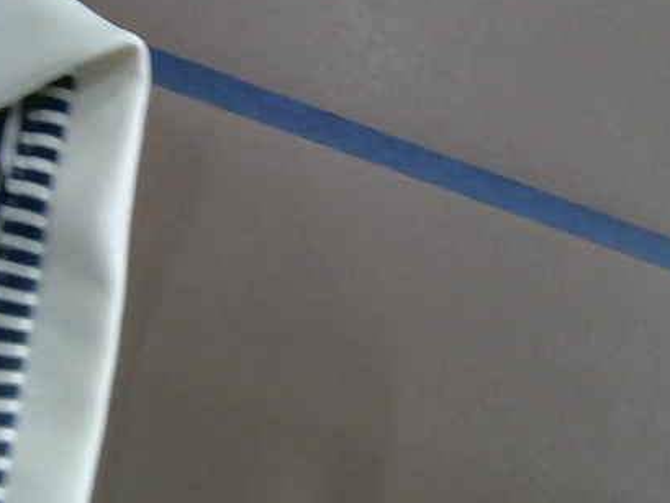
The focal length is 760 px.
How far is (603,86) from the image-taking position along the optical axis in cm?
25.3

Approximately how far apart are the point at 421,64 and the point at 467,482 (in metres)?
0.124

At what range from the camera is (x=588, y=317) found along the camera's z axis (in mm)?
240

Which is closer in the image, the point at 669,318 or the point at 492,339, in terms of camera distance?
the point at 492,339

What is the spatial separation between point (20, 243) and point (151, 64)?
61 millimetres

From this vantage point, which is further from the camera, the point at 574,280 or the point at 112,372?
the point at 574,280

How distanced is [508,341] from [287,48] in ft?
0.353

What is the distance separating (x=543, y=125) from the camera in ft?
0.800

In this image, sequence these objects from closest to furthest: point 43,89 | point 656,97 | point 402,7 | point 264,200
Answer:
point 43,89, point 264,200, point 402,7, point 656,97

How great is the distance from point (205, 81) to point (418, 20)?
2.72 inches

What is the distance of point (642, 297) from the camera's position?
0.811ft

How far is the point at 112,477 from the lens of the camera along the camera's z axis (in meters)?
0.188

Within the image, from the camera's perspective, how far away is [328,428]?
0.208m

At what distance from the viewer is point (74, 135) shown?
0.617 feet

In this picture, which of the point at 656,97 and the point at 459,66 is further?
the point at 656,97

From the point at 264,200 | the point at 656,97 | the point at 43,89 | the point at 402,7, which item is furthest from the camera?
the point at 656,97

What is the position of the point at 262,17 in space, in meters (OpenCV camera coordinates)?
(-0.021, -0.067, 0.218)

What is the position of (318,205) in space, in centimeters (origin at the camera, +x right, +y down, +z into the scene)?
(-0.5, -1.3, 21.6)

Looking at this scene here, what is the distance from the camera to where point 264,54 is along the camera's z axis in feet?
0.711

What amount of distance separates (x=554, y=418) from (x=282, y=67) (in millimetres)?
131

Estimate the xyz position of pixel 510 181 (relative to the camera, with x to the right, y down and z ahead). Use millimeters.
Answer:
(53, -21, 237)

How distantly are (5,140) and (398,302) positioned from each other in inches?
4.51

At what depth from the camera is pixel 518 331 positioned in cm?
23.1
